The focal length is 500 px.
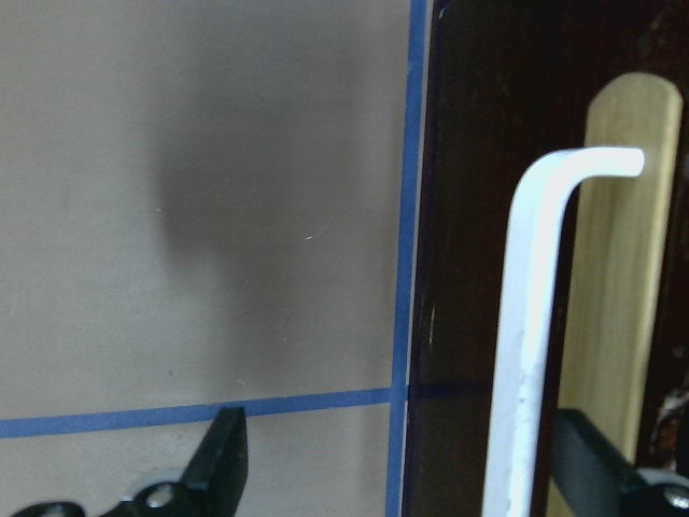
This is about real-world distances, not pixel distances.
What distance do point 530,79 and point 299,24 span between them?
0.129 m

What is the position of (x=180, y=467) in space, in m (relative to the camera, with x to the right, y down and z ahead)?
(-0.100, 0.122, 0.291)

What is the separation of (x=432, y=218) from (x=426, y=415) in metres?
0.117

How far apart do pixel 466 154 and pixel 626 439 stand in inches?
5.92

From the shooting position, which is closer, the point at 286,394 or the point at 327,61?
the point at 327,61

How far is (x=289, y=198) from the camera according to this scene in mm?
283

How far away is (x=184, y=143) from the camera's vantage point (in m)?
0.262

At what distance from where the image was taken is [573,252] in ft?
0.536

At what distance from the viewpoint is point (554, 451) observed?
0.139 m

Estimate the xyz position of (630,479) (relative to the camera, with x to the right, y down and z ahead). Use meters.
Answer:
(0.058, 0.046, 0.104)

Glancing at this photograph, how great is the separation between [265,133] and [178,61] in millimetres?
55

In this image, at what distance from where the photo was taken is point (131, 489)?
28.5 cm

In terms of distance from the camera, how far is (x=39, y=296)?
256 mm

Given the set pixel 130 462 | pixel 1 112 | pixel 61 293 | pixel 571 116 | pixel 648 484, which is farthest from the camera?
pixel 130 462

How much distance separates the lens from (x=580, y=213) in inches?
6.24

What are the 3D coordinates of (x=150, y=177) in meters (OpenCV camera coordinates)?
(-0.105, -0.041, 0.261)

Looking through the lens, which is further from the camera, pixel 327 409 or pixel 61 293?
pixel 327 409

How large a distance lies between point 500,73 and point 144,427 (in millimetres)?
260

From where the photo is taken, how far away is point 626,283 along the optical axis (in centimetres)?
14.3

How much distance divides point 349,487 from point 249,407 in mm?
90

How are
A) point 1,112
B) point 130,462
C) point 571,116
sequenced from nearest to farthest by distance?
point 571,116 → point 1,112 → point 130,462

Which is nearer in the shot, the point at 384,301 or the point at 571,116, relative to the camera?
the point at 571,116

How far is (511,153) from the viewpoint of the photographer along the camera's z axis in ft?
0.711
